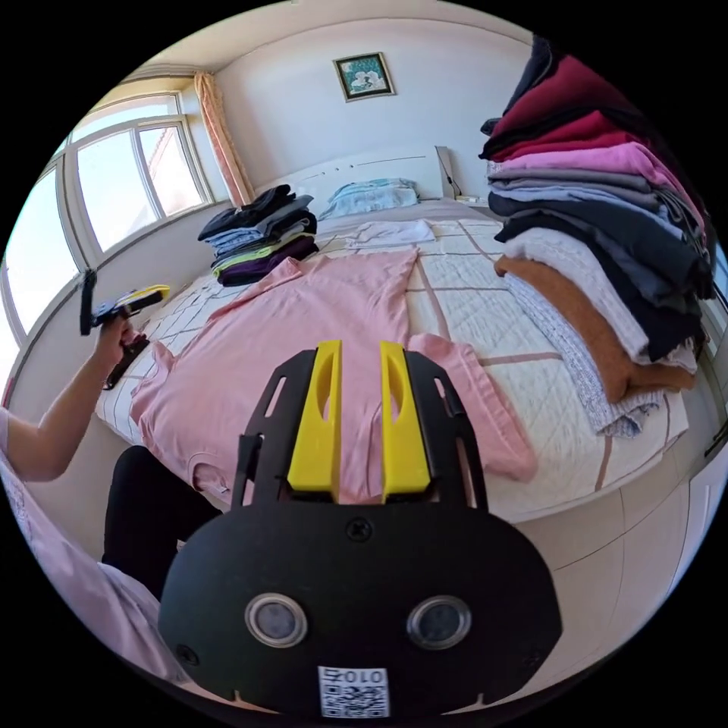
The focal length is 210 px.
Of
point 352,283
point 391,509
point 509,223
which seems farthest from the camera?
point 352,283

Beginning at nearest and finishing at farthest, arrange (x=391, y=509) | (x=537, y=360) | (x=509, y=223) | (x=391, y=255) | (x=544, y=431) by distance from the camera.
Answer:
1. (x=391, y=509)
2. (x=544, y=431)
3. (x=537, y=360)
4. (x=509, y=223)
5. (x=391, y=255)

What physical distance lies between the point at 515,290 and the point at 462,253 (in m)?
0.250

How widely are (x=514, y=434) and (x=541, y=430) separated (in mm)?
37

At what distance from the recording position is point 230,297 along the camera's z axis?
0.620m

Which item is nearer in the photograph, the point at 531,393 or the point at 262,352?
the point at 531,393

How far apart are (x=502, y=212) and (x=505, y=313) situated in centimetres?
19.9

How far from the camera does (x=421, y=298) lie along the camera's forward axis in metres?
0.371

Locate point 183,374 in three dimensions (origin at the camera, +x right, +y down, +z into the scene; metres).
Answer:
(-0.391, 0.007, 0.358)

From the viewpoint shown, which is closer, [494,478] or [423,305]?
[494,478]

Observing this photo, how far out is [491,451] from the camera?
0.575ft

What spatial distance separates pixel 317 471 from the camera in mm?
63

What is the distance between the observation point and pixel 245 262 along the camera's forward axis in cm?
66.0

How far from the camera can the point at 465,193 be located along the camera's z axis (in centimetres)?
154.9

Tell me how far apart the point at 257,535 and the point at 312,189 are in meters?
2.487

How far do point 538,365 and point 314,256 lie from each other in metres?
0.770

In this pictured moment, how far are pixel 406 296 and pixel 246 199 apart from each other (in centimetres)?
227.0

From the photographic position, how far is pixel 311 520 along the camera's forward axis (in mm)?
46

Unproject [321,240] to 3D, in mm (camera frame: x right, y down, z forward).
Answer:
(-204, -627, 889)

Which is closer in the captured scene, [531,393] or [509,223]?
[531,393]

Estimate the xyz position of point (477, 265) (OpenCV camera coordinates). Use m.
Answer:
(0.275, -0.259, 0.436)

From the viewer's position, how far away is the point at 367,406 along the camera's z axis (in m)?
0.236

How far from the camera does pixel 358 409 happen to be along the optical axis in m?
0.236
